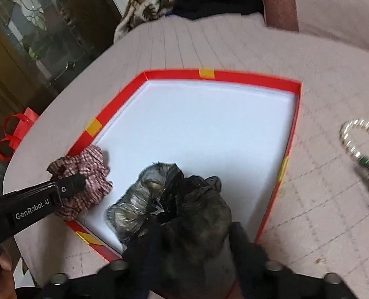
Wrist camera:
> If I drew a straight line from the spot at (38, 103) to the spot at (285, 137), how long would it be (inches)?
roughly 40.6 inches
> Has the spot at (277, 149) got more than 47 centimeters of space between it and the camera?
no
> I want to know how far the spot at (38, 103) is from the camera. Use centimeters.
roughly 78.9 centimeters
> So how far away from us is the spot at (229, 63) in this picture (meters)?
roughly 0.330 meters
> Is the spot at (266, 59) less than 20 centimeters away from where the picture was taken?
no
